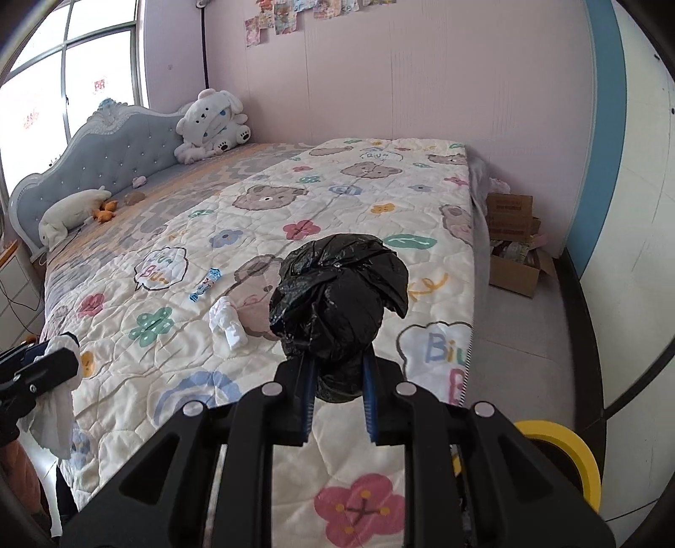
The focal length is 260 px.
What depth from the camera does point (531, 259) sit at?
121.5 centimetres

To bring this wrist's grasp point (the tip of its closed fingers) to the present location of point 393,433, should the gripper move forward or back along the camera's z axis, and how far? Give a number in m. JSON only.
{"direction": "back", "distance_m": 0.064}

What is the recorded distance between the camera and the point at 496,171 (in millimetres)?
1211

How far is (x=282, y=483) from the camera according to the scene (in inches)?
6.93

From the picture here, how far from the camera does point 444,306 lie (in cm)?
35.3

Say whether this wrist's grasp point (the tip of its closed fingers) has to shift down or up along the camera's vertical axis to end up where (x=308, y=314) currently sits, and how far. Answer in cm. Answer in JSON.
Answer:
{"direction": "up", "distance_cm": 1.9}

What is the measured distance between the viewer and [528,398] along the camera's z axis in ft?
2.317

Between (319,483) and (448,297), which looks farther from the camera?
(448,297)

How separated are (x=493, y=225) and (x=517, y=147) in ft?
1.619

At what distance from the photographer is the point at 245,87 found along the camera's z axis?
64.86 inches

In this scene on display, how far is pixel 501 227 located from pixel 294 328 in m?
1.379

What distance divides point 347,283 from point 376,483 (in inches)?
8.05

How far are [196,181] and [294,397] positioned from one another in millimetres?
1444

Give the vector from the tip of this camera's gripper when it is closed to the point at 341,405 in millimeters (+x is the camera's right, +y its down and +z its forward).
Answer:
(2, 101, 117)

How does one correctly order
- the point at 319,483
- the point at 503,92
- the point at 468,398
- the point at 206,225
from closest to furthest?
the point at 319,483, the point at 206,225, the point at 468,398, the point at 503,92

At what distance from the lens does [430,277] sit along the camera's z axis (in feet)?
1.331

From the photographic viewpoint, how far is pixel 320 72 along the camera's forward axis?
1343 millimetres

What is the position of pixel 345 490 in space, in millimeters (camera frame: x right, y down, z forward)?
(6, 197, 174)

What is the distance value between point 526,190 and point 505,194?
298 millimetres

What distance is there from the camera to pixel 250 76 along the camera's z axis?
5.137 feet

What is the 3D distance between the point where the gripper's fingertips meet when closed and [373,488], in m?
0.170

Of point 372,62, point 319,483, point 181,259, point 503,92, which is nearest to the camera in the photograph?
point 319,483

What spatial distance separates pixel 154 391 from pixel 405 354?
325 millimetres

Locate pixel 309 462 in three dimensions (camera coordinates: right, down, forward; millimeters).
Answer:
(-28, 178, 196)

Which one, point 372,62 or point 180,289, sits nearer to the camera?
point 180,289

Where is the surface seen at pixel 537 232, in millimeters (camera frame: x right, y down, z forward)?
(1211, -254, 1227)

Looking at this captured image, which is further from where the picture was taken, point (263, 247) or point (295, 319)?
point (263, 247)
